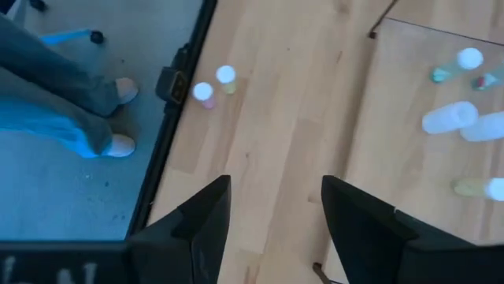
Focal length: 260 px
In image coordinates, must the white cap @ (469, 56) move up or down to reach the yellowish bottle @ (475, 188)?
down
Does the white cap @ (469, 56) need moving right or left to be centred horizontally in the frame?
left
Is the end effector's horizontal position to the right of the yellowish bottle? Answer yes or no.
no
